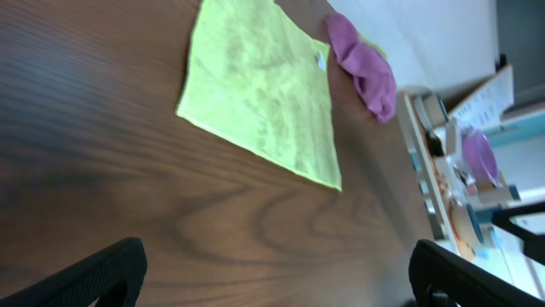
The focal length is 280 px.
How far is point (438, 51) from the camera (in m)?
1.11
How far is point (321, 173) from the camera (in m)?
0.41
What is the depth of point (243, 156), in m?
0.29
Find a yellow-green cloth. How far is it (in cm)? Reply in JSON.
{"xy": [256, 99], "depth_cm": 33.7}
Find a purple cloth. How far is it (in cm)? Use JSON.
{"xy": [360, 60], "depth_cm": 63.7}
